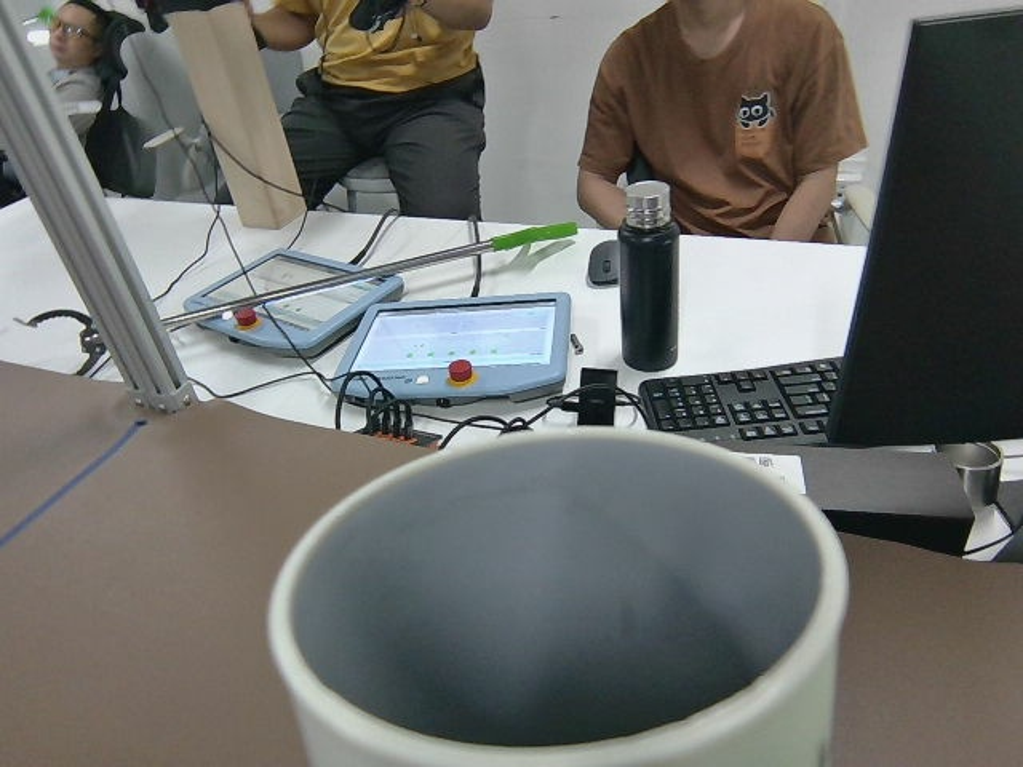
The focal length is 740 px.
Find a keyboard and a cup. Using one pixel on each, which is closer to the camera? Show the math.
Keyboard: pixel (779, 403), depth ≈ 81.5 cm
Cup: pixel (595, 595), depth ≈ 15.0 cm
Depths: 15.0 < 81.5
Closer to the camera: cup
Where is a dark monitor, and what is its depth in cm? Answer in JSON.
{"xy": [932, 368], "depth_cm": 53.2}
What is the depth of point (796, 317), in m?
0.98
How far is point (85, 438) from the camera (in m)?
0.76
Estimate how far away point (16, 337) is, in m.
1.18
